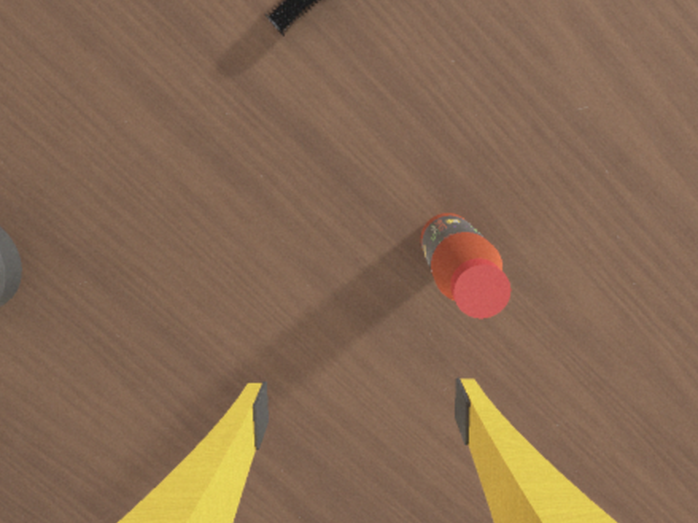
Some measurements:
Tell me whether the bottle @ (465, 266) is above or below the gripper axis in the wrist view, and how far. Measure in centimeters. Return JSON. Count down as positive.
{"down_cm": -2.5}
Looking down from my wrist, is the bottle @ (465, 266) off to my left? Return JSON.
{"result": false}
Camera view: the spot at pixel (132, 350) left or right of the gripper? Return JSON.
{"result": "left"}
Along the direction of approach, how far does the bottle @ (465, 266) lie ahead of the tips, in centimeters? Return JSON.
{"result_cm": 9.1}
